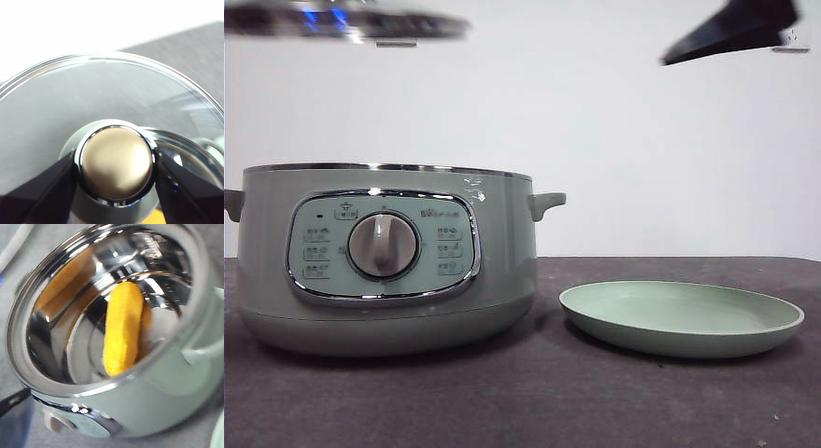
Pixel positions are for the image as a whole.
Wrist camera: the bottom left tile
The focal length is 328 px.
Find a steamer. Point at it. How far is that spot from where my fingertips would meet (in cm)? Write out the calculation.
Where the fingertips would meet: pixel (136, 396), depth ≈ 13.4 cm
Steamer: pixel (116, 333), depth ≈ 37.1 cm
Forward = object depth - fingertip depth = 37.1 - 13.4 = 23.7 cm
Right of the fingertips ≈ -2.3 cm
Down from the fingertips ≈ -2.4 cm
Straight-line distance = √(forward² + right² + down²) = √(23.7² + (-2.3)² + (-2.4)²) = 23.9 cm
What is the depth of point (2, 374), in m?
0.554
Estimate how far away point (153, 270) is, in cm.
42.9
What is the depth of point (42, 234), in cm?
75.8
